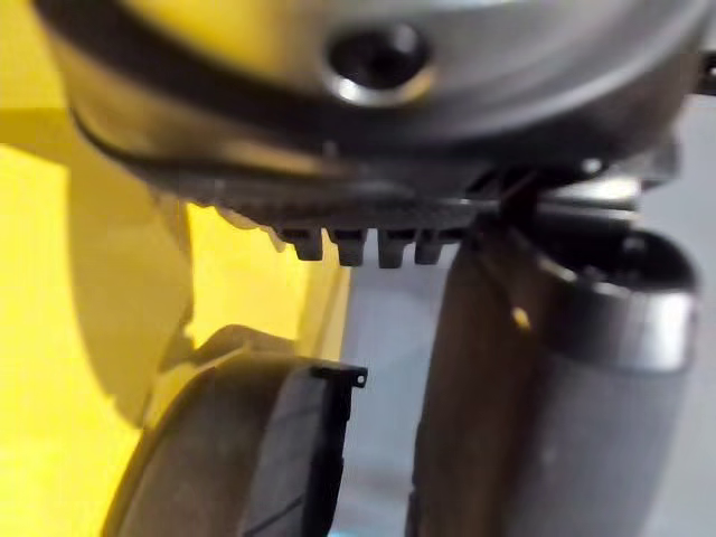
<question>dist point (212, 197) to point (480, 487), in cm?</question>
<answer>About 6.9 cm.</answer>
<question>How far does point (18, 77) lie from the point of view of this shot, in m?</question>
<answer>The camera is 0.061 m from point (18, 77).</answer>
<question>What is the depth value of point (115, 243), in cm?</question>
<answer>Depth: 9.1 cm.</answer>
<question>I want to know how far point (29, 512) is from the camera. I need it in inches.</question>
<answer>Its depth is about 2.9 in.</answer>
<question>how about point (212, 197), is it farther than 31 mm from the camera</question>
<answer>Yes.</answer>
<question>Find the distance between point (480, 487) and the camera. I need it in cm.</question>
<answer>It's 5.7 cm away.</answer>
